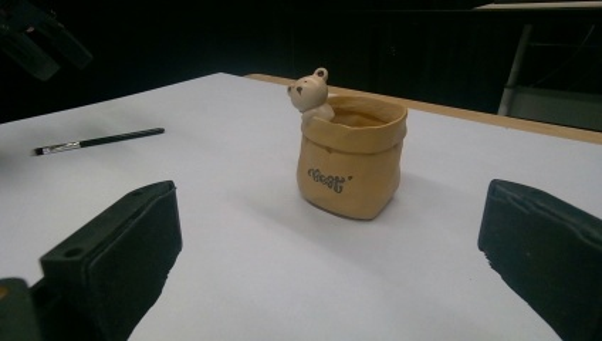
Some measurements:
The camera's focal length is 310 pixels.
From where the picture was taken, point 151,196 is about 77 millimetres away.
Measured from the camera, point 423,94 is 1745 millimetres away.
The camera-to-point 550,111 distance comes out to 1408 millimetres.
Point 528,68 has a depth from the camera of 1429 millimetres.
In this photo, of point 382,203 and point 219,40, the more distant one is point 219,40.
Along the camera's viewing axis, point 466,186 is 270 millimetres out.
